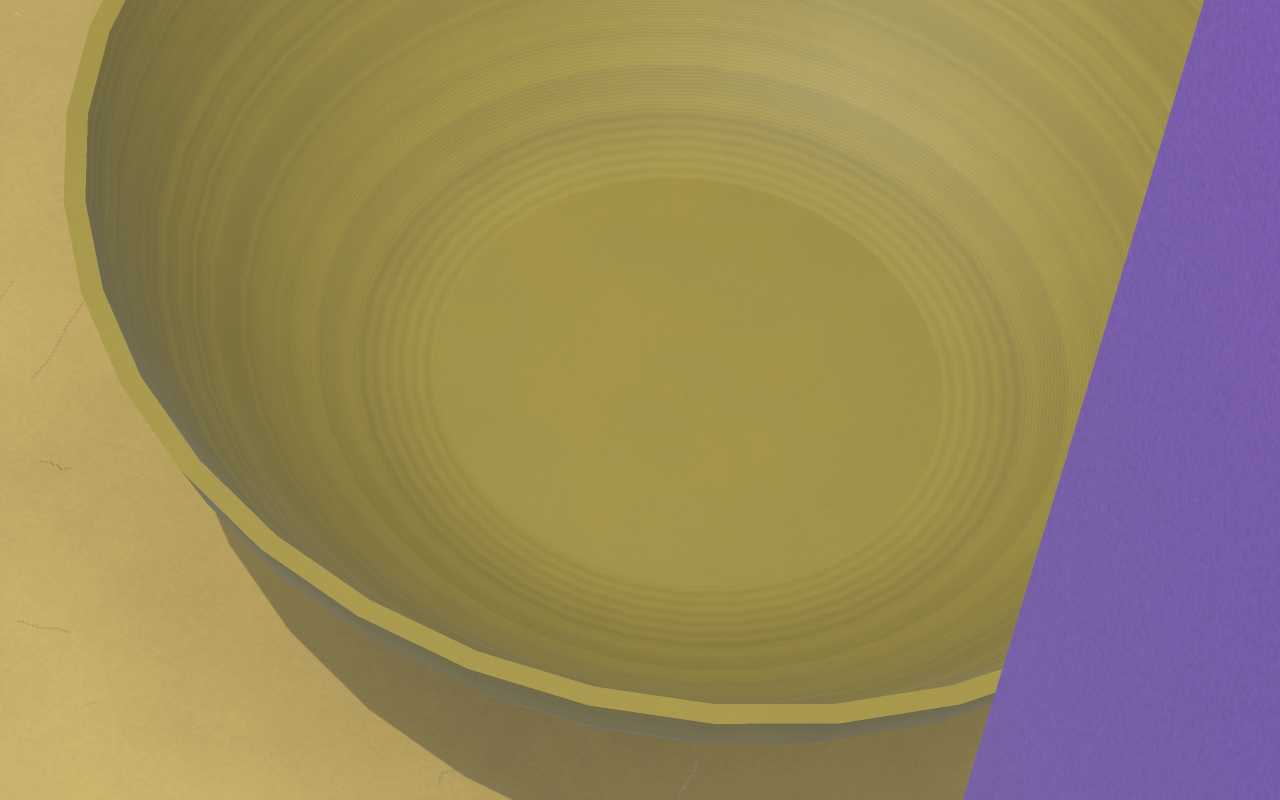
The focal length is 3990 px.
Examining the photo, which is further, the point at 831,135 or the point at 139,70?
the point at 831,135

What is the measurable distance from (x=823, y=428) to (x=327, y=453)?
77mm

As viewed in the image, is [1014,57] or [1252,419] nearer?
[1252,419]

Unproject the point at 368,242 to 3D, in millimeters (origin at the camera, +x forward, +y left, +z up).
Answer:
(616, 42, 24)

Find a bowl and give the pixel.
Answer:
(628,323)

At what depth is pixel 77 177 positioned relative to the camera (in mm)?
559

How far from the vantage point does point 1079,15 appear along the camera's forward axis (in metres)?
0.625

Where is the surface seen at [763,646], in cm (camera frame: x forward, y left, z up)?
(58.1, -1.8, -3.6)

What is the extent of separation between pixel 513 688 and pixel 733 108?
5.93 inches

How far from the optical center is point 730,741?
0.528m

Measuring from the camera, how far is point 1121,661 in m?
0.379

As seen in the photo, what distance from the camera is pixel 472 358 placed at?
610 mm

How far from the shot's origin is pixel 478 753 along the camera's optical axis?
57.3cm

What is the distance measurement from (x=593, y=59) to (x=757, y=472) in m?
0.079

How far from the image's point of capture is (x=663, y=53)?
64.0 centimetres

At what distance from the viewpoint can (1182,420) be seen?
352 mm

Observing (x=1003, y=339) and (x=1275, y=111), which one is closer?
(x=1275, y=111)

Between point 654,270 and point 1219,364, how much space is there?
286 millimetres
